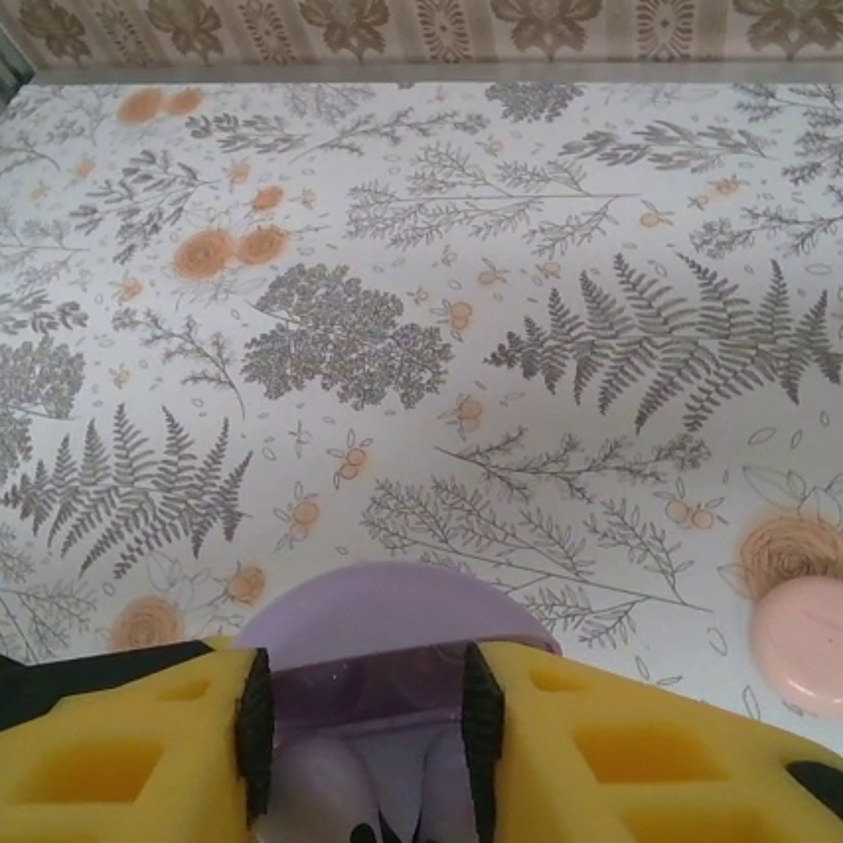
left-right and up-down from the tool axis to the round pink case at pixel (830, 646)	Right: 17 cm; down: 12 cm
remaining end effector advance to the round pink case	13 cm
